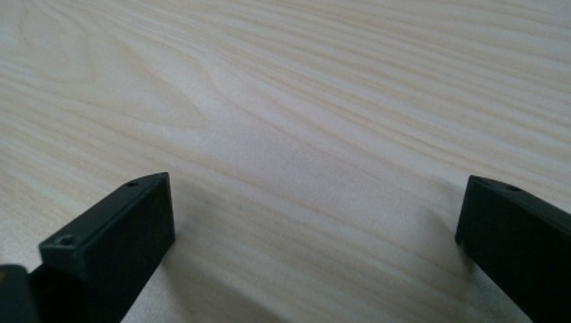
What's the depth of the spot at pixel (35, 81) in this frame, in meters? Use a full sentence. The spot at pixel (35, 81) has a depth from the camera of 0.126 m.
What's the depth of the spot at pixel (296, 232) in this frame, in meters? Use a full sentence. The spot at pixel (296, 232) has a depth from the camera of 0.097 m.
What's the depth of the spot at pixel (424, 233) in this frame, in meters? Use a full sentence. The spot at pixel (424, 233) has a depth from the camera of 0.097 m.
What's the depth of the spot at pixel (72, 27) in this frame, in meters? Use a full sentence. The spot at pixel (72, 27) has a depth from the camera of 0.142 m.
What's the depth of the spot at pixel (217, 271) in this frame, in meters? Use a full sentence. The spot at pixel (217, 271) has a depth from the camera of 0.092 m.
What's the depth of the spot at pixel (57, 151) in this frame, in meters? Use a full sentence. The spot at pixel (57, 151) has a depth from the camera of 0.111 m.
